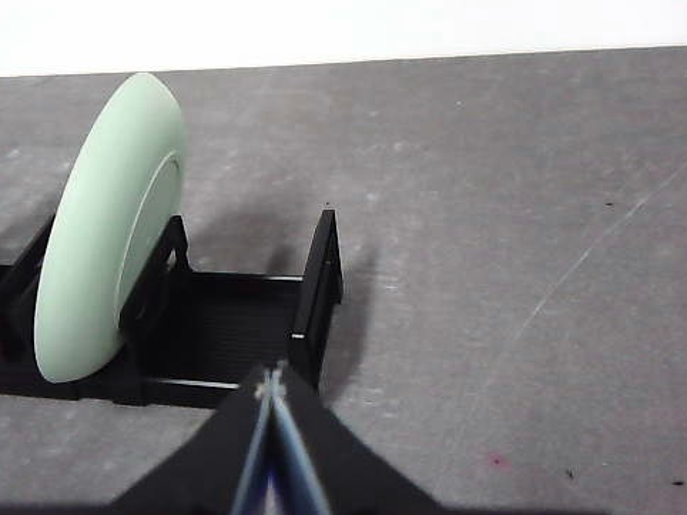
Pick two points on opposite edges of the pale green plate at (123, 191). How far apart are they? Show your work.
Real size ≈ 17.8 cm
Opposite edges: (48, 378), (165, 87)
Size in pixels = √((165 − 48)² + (378 − 87)²) = 314 px
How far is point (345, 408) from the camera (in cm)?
40.1
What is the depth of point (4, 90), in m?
0.846
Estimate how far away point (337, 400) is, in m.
0.406
